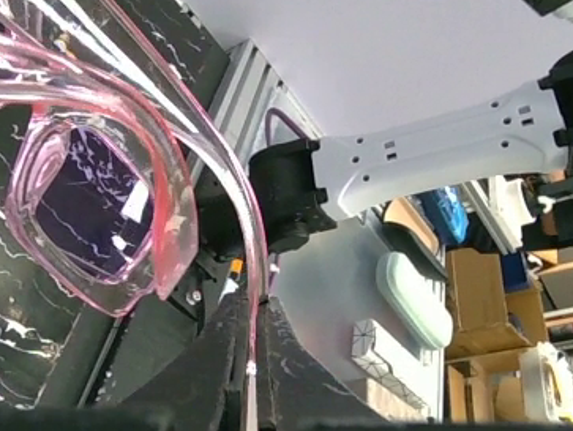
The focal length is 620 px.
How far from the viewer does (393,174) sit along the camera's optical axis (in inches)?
20.19

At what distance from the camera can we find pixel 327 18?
2.587 feet

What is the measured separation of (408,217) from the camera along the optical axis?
1.000 m

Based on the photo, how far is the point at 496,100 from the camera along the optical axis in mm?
500

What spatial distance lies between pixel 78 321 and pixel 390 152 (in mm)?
287

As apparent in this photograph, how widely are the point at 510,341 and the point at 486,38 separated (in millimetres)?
2198

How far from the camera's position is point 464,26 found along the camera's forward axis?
76.8 cm

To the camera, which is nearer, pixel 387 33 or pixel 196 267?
pixel 196 267

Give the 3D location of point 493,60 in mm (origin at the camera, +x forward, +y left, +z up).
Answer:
(796, -262, 197)

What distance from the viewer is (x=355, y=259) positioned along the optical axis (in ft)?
2.872

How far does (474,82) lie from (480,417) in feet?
7.856

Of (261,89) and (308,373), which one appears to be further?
(261,89)

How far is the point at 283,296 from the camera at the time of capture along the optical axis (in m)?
0.702

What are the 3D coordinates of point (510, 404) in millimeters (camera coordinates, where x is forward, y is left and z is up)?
(2828, -1019, -864)

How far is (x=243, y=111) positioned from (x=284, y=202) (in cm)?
25.7

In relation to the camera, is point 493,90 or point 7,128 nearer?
point 7,128

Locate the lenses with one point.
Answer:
(90,204)

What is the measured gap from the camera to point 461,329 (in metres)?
2.655
